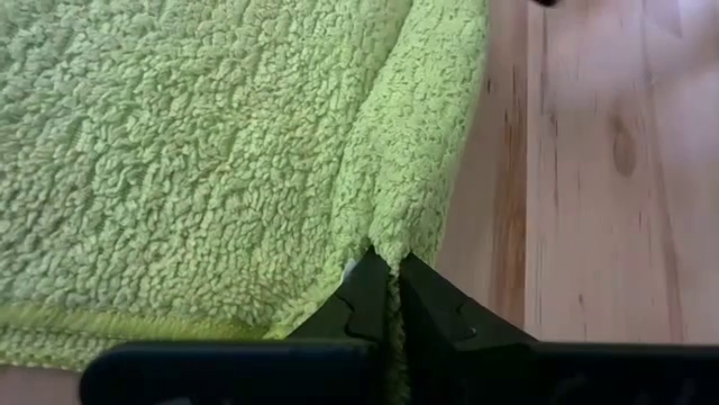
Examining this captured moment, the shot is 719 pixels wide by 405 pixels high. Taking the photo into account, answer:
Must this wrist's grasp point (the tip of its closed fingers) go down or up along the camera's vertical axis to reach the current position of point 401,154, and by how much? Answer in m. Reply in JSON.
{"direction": "up", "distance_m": 0.035}

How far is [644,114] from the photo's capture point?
0.592 ft

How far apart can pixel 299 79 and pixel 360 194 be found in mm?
45

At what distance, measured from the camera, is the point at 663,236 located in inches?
6.52

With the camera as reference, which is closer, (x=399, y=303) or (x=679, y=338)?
(x=399, y=303)

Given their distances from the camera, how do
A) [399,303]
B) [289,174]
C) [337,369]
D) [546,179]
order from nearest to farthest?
[337,369] → [399,303] → [289,174] → [546,179]

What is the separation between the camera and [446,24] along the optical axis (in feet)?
0.430

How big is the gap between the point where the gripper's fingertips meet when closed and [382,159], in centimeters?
3.4

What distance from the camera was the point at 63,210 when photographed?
0.304 ft

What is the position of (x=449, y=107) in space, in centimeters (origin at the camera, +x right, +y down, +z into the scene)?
(2.9, -3.3, 12.0)

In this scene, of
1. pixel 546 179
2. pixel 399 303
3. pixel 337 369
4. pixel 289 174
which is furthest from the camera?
pixel 546 179

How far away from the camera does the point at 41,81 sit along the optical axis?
0.098 meters

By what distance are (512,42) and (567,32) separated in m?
0.040

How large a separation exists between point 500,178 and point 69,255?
0.438 ft

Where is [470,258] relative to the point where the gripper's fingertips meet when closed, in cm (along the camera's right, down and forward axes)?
(2.5, -0.2, 1.0)

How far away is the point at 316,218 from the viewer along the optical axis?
0.111 meters

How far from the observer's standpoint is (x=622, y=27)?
18.9 centimetres

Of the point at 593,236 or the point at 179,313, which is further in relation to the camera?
the point at 593,236

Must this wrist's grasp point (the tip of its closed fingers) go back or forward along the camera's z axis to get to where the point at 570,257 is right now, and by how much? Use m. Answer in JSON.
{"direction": "forward", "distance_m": 0.029}

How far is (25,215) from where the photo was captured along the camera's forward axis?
0.295 feet

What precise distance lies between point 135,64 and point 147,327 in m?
0.075

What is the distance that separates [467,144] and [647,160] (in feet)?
0.356

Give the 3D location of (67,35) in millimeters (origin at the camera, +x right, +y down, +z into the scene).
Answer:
(-84, -49, 103)

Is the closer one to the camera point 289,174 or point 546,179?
point 289,174

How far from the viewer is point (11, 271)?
0.087m

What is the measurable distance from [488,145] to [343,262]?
2.79 inches

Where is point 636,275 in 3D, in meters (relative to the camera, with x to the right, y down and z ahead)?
(0.116, 0.029, 0.152)
